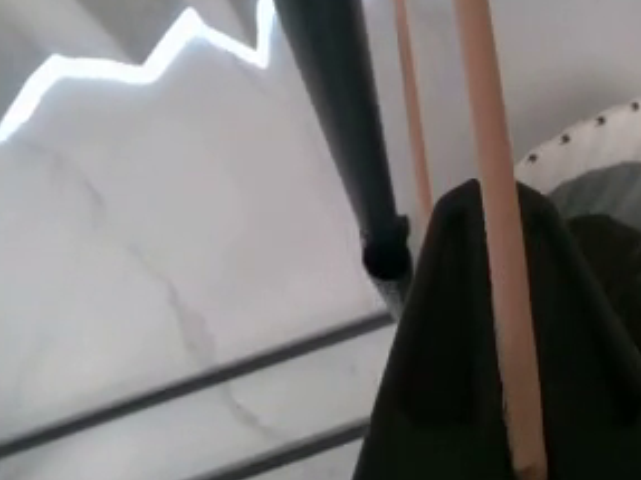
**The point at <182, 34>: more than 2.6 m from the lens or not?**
No

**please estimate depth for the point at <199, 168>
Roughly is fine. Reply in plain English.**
The point at <199, 168> sits about 1.20 m away.

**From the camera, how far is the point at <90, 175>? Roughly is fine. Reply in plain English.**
The camera is 1.22 m from the point at <90, 175>.

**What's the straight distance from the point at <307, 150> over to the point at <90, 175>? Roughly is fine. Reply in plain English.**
Looks like 0.35 m.

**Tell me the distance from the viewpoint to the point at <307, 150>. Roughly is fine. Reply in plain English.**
Roughly 1.18 m from the viewpoint.

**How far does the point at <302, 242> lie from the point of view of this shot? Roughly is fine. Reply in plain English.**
Roughly 1.15 m.

